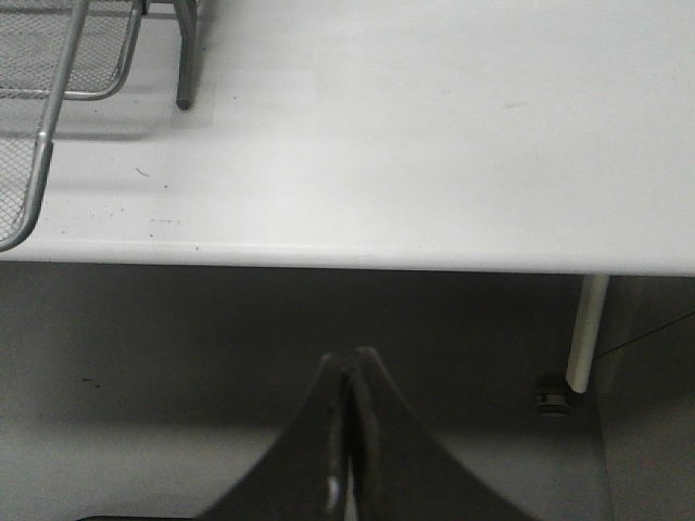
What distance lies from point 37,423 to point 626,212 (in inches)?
42.78

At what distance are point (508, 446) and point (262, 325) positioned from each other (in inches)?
20.64

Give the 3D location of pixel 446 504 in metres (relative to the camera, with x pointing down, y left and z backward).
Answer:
(0.029, -0.012, -0.061)

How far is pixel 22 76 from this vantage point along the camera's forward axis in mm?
399

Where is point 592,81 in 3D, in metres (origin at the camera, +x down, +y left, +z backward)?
(-0.125, -0.187, -0.407)

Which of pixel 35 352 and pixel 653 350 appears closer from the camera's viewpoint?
pixel 653 350

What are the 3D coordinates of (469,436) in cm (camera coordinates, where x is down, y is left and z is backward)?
(35.7, -23.7, -101.5)

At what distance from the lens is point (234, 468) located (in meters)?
0.994

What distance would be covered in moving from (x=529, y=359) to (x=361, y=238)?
0.827 m

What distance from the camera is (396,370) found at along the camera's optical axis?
1053 millimetres

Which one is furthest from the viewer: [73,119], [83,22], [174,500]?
[174,500]

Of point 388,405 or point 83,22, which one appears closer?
point 388,405

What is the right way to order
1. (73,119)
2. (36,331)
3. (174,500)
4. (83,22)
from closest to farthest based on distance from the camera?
1. (83,22)
2. (73,119)
3. (174,500)
4. (36,331)

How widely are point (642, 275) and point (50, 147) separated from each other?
1.182 ft

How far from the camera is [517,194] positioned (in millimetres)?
370

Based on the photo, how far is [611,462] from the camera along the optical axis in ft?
3.022

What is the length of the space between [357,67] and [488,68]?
10.0cm

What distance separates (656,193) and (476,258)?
13.6 cm

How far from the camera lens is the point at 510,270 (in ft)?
1.186

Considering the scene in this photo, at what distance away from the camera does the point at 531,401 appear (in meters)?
1.041

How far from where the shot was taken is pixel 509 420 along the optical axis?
1.027 meters

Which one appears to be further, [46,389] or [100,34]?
[46,389]

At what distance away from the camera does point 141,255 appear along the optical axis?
35.6cm
